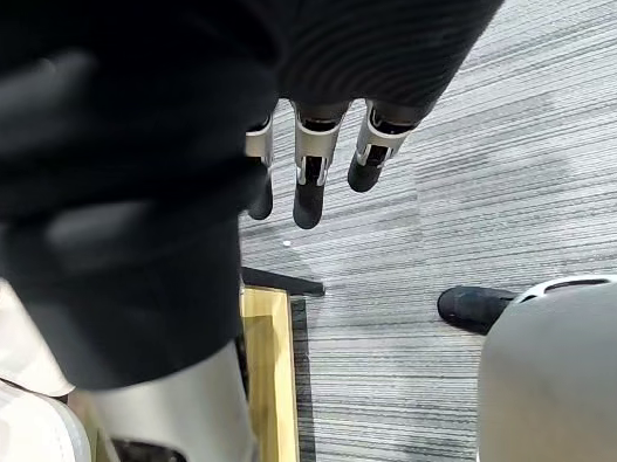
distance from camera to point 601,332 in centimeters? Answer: Roughly 11.5 centimetres.
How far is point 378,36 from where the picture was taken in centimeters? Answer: Depth: 6.4 centimetres.
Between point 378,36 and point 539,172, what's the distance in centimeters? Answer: It comes to 56.4 centimetres.
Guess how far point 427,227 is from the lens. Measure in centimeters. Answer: I'd estimate 57.5 centimetres.
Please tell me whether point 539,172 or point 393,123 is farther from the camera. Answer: Point 539,172 sits farther back.
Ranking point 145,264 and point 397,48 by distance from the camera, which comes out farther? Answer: I think point 397,48.
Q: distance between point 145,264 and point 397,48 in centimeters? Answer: The distance is about 5.9 centimetres.
